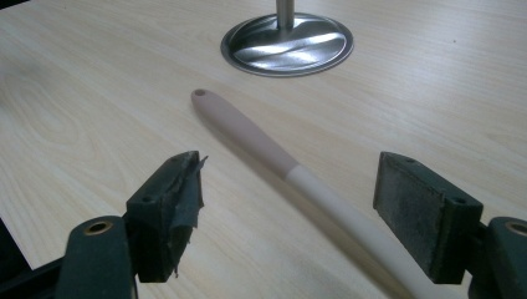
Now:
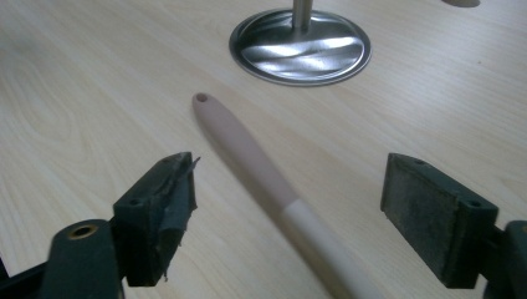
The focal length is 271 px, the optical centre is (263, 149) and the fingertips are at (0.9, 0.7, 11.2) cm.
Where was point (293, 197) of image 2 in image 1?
[293, 164]
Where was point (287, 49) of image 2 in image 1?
[276, 47]
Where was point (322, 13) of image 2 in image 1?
[305, 14]
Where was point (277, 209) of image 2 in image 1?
[281, 177]
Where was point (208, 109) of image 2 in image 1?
[206, 101]
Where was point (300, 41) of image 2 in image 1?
[287, 40]
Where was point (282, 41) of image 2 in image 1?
[270, 41]
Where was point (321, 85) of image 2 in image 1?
[309, 74]
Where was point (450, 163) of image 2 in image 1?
[439, 127]
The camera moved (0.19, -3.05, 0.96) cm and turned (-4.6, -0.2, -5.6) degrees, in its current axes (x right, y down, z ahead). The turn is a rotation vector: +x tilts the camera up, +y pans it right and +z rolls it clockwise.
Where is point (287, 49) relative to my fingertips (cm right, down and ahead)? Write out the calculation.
Match in image 1: (276, 47)
Lens distortion: small
Corrected for the turn = (276, 47) rotated by (4.6, 0.2, 5.6) degrees = (289, 23)
Disparity in y = 23 - 49 = -26 px
Pixels from centre = 23 - 149 = -126 px
Depth = (focal length * move down - pixels from centre * move ahead) / disparity = (271 * (-3.05) - (-126) * 0.96) / (-26) = (-826.55 - (-120.96)) / (-26) = -705.59 / (-26) = 27.1 cm
Right of the camera = (x - centre x) * depth / focal length = (287 - 263) * 27.1 / 271 = 2.4 cm
Down from the camera = (y - centre y) * depth / focal length = (49 - 149) * 27.1 / 271 = -10.0 cm
From the fingertips = (right, down, depth) - fingertips = (2.4, -10.0, 27.1) - (0.9, 0.7, 11.2) = (1.5, -10.7, 15.9) cm
Would closing now pinch that exact spot? no
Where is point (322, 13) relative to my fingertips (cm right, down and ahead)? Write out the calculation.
Match in image 1: (305, 14)
Lens distortion: small
Corrected for the turn = (305, 14) rotated by (4.6, 0.2, 5.6) degrees = (323, -9)
Disparity in y = -9 - 13 = -22 px
Pixels from centre = -9 - 149 = -158 px
Depth = (focal length * move down - pixels from centre * move ahead) / disparity = (271 * (-3.05) - (-158) * 0.96) / (-22) = (-826.55 - (-151.68)) / (-22) = -674.87 / (-22) = 30.7 cm
Right of the camera = (x - centre x) * depth / focal length = (322 - 263) * 30.7 / 271 = 6.7 cm
Down from the camera = (y - centre y) * depth / focal length = (13 - 149) * 30.7 / 271 = -15.4 cm
From the fingertips = (right, down, depth) - fingertips = (6.7, -15.4, 30.7) - (0.9, 0.7, 11.2) = (5.8, -16.1, 19.5) cm
Would closing now pinch that exact spot? no
